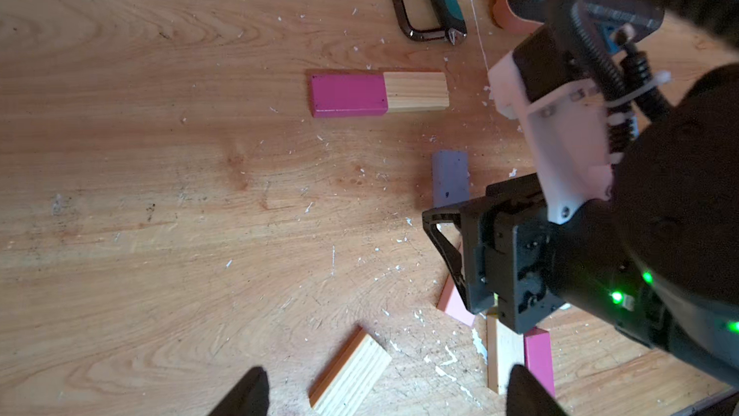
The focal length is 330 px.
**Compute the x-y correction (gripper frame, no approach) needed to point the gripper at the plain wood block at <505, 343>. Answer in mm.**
right by 104 mm, then down by 151 mm

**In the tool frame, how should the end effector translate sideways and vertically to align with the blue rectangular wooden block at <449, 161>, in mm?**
right by 56 mm, then down by 21 mm

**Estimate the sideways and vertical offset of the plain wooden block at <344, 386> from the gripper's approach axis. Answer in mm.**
left by 31 mm, then down by 137 mm

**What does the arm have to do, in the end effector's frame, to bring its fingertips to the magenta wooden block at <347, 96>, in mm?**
left by 31 mm, then up by 35 mm, then forward by 205 mm

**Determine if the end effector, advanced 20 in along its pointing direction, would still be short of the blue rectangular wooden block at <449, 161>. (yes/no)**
no

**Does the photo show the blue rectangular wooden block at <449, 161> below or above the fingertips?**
above

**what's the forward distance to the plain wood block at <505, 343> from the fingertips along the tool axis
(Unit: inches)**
roughly 5.6 in

